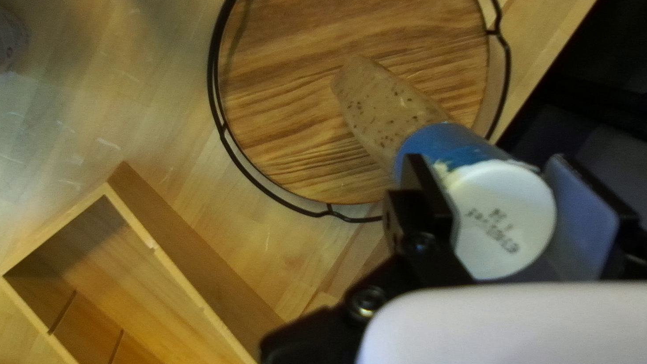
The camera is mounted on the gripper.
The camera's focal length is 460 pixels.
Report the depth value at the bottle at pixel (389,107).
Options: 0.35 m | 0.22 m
0.22 m
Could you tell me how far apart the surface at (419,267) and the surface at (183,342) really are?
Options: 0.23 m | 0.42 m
0.42 m
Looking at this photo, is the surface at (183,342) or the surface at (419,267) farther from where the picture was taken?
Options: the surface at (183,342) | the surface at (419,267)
the surface at (183,342)
